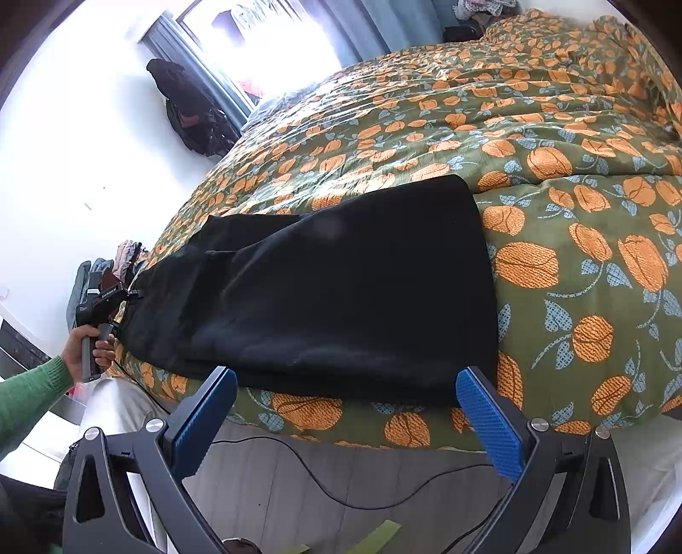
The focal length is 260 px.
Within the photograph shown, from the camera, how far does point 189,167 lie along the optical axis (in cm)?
204.6

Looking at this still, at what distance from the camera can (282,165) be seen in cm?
44.9

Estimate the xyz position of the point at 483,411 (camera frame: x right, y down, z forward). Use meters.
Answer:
(0.051, 0.043, 0.079)

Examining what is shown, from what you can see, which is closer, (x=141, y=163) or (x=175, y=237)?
(x=175, y=237)

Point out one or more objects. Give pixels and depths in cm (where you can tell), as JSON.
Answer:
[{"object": "black cable", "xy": [374, 509]}, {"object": "green quilt", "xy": [554, 179], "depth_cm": 15.6}]

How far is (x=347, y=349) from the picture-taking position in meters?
0.159

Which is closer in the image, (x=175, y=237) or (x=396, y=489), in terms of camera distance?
(x=396, y=489)

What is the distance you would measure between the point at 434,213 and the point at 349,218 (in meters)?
0.069

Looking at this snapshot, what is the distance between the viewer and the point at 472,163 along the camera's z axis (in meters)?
0.208

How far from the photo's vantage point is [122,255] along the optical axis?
4.236ft

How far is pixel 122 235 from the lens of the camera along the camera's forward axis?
1462mm

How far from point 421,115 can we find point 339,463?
0.758 meters

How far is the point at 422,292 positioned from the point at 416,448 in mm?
98

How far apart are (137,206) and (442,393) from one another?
7.896ft

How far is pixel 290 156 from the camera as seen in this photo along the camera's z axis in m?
0.460

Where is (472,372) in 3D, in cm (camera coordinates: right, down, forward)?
(5.2, 3.3, 9.6)

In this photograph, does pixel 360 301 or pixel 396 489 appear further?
pixel 396 489

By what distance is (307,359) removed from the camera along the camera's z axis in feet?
0.539
